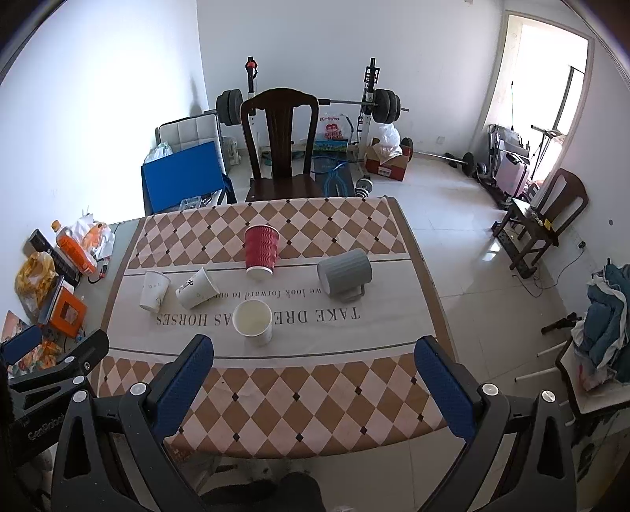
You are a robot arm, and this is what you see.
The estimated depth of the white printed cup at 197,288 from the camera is 19.5 in.
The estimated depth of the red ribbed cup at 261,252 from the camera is 21.5 in.
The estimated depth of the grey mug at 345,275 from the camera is 20.1 in.
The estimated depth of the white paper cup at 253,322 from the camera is 17.5 in.
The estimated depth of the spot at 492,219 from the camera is 74.1 in.
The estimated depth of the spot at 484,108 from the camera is 71.8 in.
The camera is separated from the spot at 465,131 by 84.2 in.
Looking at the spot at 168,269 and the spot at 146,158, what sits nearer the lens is the spot at 168,269.
